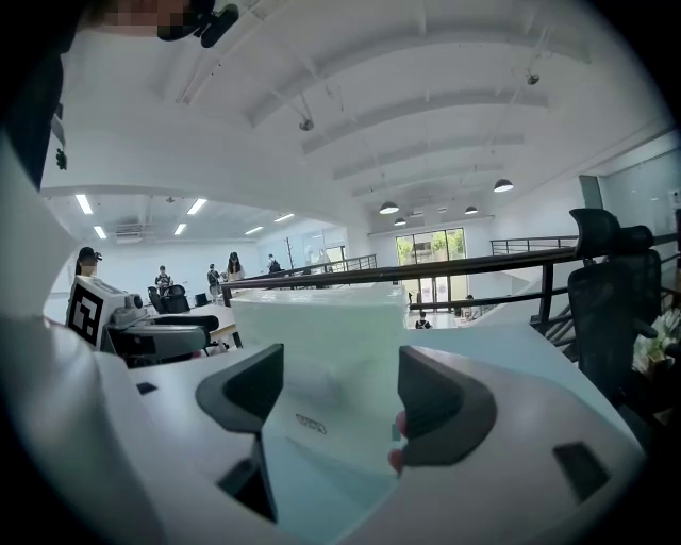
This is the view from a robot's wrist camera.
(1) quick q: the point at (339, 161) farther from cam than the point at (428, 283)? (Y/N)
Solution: N
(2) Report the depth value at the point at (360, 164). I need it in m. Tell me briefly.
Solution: Around 4.07 meters.
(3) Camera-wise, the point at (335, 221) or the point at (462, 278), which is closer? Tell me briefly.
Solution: The point at (335, 221), it seems.
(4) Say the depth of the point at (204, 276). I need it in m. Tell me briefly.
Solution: I'd estimate 5.24 meters.
